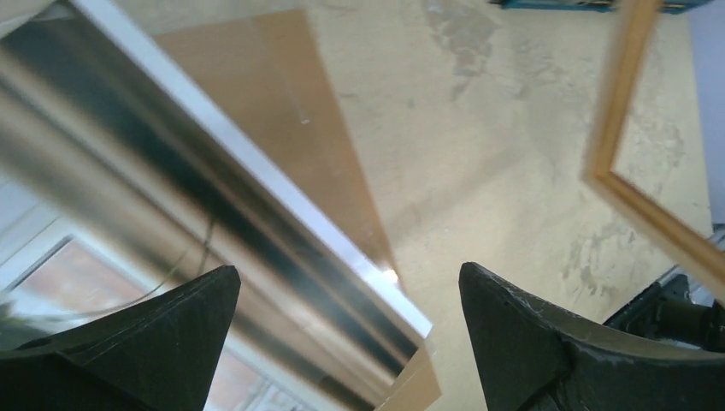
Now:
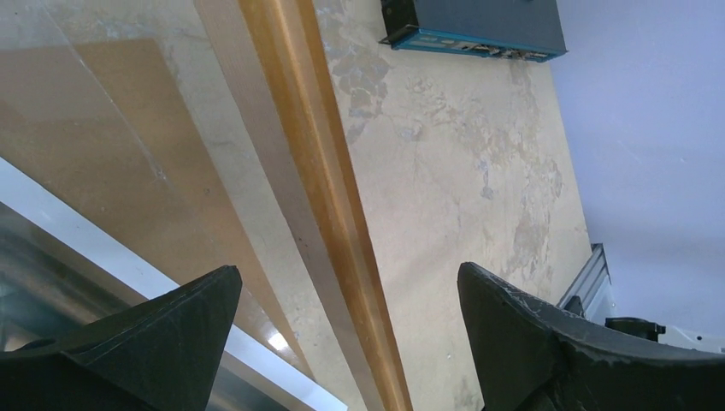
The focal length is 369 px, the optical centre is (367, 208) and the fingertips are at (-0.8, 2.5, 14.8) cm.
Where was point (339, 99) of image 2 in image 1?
[446, 59]
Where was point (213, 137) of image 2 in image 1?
[341, 90]
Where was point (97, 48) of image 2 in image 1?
[265, 19]
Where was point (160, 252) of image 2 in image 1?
[301, 177]
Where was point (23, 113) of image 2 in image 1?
[219, 69]
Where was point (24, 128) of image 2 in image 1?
[219, 80]
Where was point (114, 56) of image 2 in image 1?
[276, 24]
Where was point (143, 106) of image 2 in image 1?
[294, 64]
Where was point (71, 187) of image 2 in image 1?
[245, 123]
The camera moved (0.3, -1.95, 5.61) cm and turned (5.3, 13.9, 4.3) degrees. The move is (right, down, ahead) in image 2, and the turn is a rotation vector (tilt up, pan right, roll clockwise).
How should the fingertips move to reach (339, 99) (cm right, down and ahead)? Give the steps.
Match in image 1: (446, 59)
Lens distortion: small
Without the rotation = (446, 59) rotated by (-5.3, -13.9, -4.3) degrees = (345, 98)
Shift in x = 345 - 339 = 6 px, too small to triangulate
Depth ≈ 35.4 cm
Right of the camera = (x - centre x) · depth / focal length = (339 - 367) · 35.4 / 369 = -2.7 cm
Down from the camera = (y - centre y) · depth / focal length = (99 - 208) · 35.4 / 369 = -10.5 cm
Offset = (right, down, depth) - fingertips = (-2.7, -10.5, 35.4) - (-0.8, 2.5, 14.8) = (-1.9, -13.0, 20.6) cm
Would closing now pinch that exact spot? no
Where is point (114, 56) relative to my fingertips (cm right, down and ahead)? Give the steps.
Match in image 1: (276, 24)
Lens distortion: small
Without the rotation = (276, 24) rotated by (-5.3, -13.9, -4.3) degrees = (166, 60)
Shift in x = 166 - 114 = 52 px
Pixels from centre = 166 - 367 = -201 px
Depth = (focal length · move right - pixels from centre · move ahead) / shift = (369 · 0.3 - (-201) · 5.61) / 52 = (110.7 - (-1127.61)) / 52 = 1238.31 / 52 = 23.8 cm
Right of the camera ≈ -16.6 cm
Down from the camera ≈ -10.0 cm
Offset = (right, down, depth) - fingertips = (-16.6, -10.0, 23.8) - (-0.8, 2.5, 14.8) = (-15.8, -12.5, 9.0) cm
Would closing now pinch that exact spot? no
